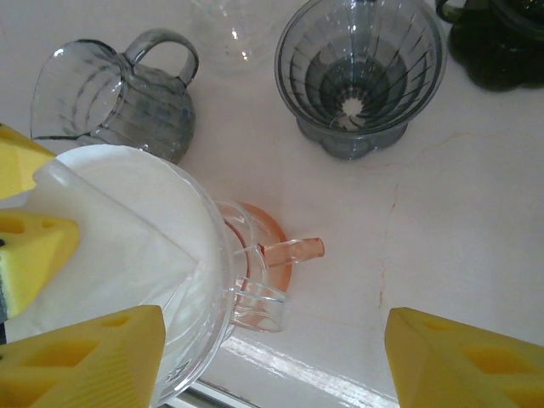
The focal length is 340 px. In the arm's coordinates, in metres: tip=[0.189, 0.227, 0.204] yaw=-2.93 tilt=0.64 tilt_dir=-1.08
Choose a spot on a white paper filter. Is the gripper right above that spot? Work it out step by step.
White paper filter: pixel (118, 229)
Going straight down, the gripper lands at: (320, 276)
Error right in the picture ≈ -0.072 m
Error up in the picture ≈ 0.029 m
Picture right, in the arm's axes = (cos(yaw), sin(yaw)) = (cos(-2.93), sin(-2.93)) = (-0.978, -0.210)
Picture up, in the arm's axes = (-sin(yaw), cos(yaw)) = (0.210, -0.978)
Move = error right * picture right + error up * picture up = -0.072 * (-0.978, -0.210) + 0.029 * (0.210, -0.978) = (0.077, -0.013) m
Target = tip + move = (0.189, 0.227) + (0.077, -0.013) = (0.266, 0.214) m
Distance to move = sqrt(0.077^2 + (-0.013)^2) = 0.078 m
Lined up (within 0.02 m)? 0.078 >= 0.02, so no
